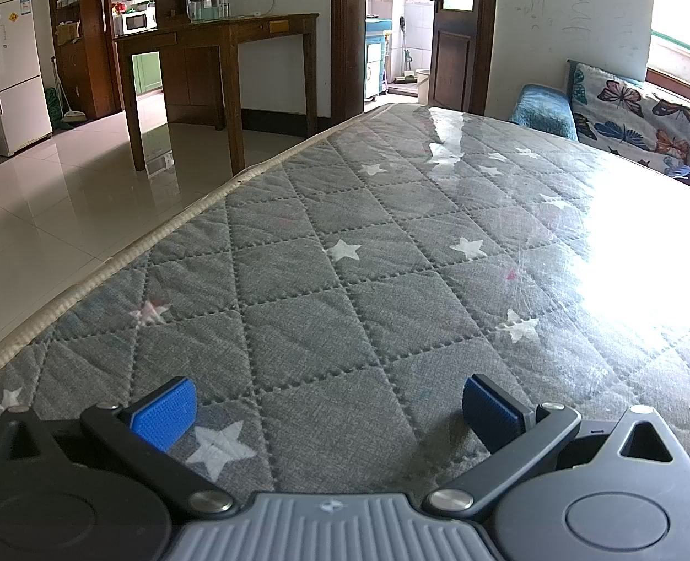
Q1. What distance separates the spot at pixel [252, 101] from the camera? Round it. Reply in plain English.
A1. Looks like 2.6 m.

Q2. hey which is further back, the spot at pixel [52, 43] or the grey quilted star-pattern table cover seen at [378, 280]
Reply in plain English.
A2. The spot at pixel [52, 43], I'd say.

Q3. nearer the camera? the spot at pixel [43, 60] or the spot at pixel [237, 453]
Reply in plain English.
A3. I'd say the spot at pixel [237, 453].

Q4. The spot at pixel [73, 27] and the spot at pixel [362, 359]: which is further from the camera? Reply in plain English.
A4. The spot at pixel [73, 27], I'd say.

